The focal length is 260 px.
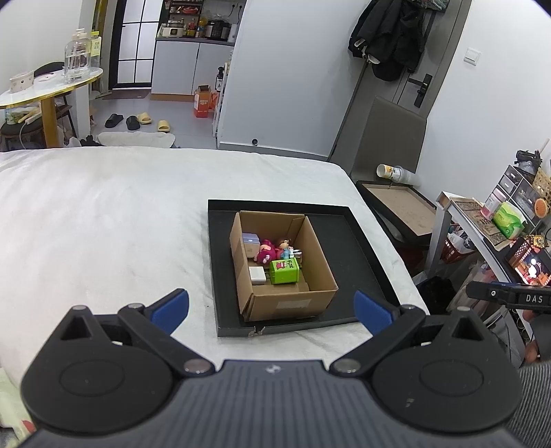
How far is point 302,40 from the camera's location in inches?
55.42

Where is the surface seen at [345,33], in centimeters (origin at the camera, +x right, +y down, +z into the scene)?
(50.2, -138.8, 137.3)

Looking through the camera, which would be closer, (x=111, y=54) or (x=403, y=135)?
(x=403, y=135)

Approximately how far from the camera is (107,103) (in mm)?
2198

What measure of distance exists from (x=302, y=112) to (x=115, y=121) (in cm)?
162.2

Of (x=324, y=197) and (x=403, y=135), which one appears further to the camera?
(x=403, y=135)

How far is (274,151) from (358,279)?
157.1 centimetres

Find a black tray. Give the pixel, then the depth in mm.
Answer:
(358, 255), 654 mm

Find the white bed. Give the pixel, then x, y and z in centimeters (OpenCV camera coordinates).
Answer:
(103, 221), at (-41.6, -2.4, 52.9)

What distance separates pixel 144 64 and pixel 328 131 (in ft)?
8.334

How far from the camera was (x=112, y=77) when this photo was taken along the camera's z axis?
2.443 metres

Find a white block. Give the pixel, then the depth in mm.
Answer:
(258, 275), 499 mm

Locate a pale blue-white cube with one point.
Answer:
[250,240]

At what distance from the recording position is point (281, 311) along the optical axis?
0.425m

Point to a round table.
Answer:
(45, 86)

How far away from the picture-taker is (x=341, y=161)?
1918 millimetres

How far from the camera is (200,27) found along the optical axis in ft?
7.296

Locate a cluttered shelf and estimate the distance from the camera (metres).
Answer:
(496,221), 0.574 metres

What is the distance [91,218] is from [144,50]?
123.04 inches

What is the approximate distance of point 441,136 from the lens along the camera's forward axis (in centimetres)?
101.8

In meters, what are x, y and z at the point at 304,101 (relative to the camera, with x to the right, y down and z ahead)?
(0.219, -0.961, 1.733)

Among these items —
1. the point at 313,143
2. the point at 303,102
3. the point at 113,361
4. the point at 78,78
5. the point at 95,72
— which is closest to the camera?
the point at 113,361

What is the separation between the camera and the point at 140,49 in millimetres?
2326
